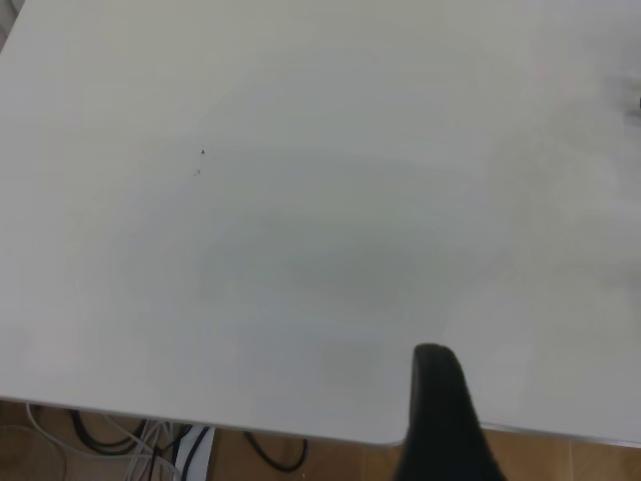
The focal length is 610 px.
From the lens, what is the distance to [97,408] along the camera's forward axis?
0.461 m

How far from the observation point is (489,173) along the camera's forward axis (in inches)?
21.69

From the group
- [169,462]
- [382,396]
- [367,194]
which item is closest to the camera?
[382,396]

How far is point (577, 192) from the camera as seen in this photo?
54.4 centimetres

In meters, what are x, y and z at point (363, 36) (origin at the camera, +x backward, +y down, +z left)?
(-0.615, -0.211, -0.036)

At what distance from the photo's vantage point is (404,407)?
0.099 m

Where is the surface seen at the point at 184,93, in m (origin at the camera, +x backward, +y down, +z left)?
(-0.582, -0.146, 0.135)

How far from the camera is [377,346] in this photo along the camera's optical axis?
1.587ft

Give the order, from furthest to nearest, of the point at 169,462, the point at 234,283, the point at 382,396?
the point at 169,462 > the point at 234,283 > the point at 382,396

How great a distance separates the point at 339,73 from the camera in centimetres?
59.5

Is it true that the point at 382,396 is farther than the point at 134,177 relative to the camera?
No

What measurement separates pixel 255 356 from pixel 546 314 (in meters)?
0.235

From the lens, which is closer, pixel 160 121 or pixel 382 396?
pixel 382 396

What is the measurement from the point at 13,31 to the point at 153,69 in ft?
0.492

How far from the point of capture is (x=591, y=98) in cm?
58.8

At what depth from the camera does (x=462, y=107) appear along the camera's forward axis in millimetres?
581

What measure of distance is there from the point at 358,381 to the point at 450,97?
28.6 centimetres

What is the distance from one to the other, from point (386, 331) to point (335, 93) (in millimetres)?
238

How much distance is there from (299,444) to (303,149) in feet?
3.131

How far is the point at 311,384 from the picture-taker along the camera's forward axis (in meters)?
0.470

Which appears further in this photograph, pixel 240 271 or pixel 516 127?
pixel 516 127

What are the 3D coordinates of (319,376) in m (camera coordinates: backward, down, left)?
(-0.473, 0.099, 0.006)

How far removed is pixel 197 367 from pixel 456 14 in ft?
1.415
